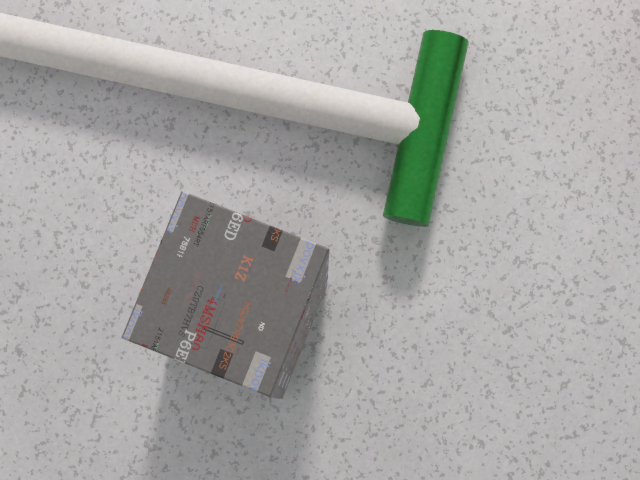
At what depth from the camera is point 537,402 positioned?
2.715ft

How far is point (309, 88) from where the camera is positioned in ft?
2.703

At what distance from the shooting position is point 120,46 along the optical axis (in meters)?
0.827

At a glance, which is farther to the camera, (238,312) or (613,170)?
(613,170)

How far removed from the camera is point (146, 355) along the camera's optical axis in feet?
2.725

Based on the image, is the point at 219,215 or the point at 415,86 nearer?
the point at 219,215

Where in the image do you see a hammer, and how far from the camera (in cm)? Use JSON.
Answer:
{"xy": [278, 95], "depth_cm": 82.2}

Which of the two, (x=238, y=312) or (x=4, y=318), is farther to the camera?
(x=4, y=318)

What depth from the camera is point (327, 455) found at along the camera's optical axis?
82.4 cm

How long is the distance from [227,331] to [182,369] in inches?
7.97

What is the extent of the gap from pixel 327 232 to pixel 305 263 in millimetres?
202

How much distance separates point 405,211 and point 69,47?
213 mm

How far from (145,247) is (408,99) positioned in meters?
0.175

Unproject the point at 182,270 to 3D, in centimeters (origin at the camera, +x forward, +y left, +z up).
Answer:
(63.7, 6.1, -1.3)

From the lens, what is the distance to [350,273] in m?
0.836

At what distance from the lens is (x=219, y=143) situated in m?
0.845

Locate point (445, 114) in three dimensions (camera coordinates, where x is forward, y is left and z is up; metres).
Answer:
(0.823, -0.071, 0.071)

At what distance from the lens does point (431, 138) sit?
0.819 m
